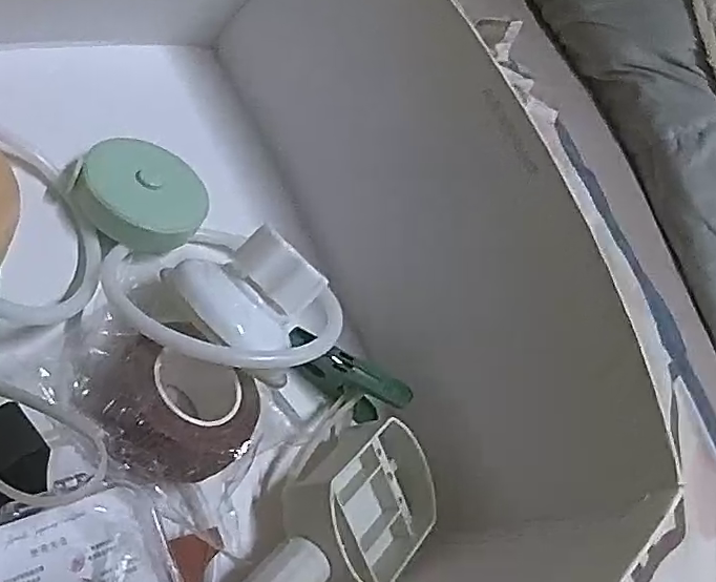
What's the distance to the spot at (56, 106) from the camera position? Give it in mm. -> 232
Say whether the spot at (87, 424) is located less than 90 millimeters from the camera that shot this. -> no
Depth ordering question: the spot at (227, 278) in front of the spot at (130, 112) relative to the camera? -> yes
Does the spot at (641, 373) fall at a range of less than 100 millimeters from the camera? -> no
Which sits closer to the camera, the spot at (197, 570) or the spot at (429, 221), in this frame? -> spot at (197, 570)
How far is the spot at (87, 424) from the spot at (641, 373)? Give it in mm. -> 170
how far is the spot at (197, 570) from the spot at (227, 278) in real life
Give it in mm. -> 91
